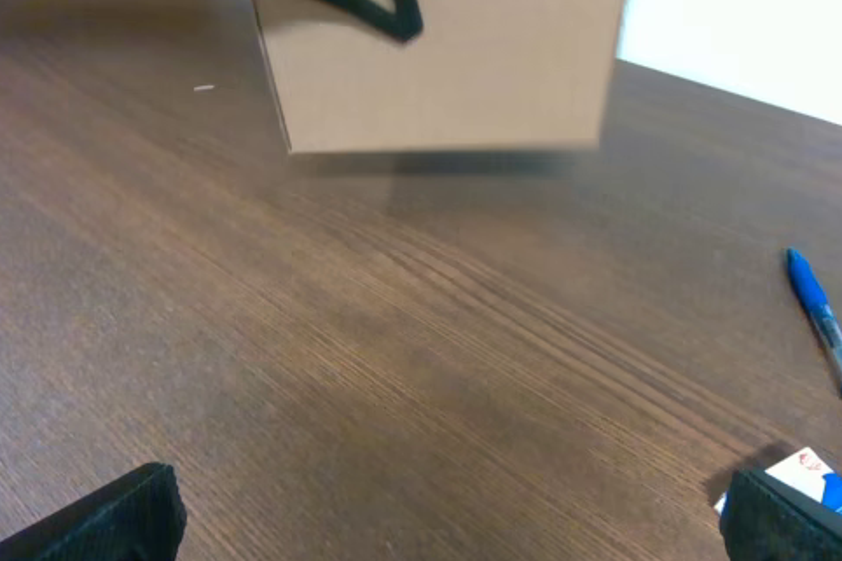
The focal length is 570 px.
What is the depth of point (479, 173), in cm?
43.6
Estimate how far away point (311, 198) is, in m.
0.403
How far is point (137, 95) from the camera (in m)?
0.511
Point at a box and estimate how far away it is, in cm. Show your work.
Pixel: (491, 84)
Edges: (267, 63), (613, 57)
Span in pixels = √((613 − 267)² + (63 − 57)²) = 346 px
Physical span ≈ 18.6 cm
Distance = focal length × physical span ÷ span in pixels = 570 × 18.6 ÷ 346 = 30.6 cm
